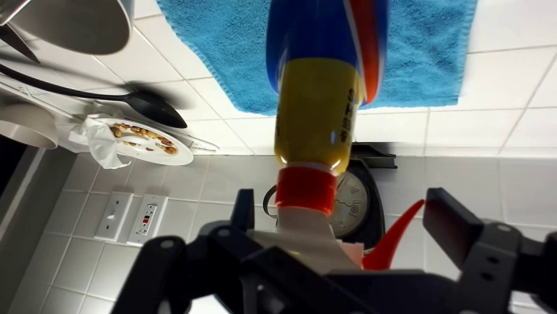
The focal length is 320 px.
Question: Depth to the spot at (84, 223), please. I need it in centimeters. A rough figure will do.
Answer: roughly 84 cm

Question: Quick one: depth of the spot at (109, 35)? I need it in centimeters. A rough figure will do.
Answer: roughly 34 cm

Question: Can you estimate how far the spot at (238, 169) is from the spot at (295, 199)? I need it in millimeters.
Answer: roughly 579 mm

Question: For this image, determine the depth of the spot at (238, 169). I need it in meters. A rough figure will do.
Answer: roughly 0.73 m

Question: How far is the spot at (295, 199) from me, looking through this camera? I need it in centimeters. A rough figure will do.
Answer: roughly 16 cm

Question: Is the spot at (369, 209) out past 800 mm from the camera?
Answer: no

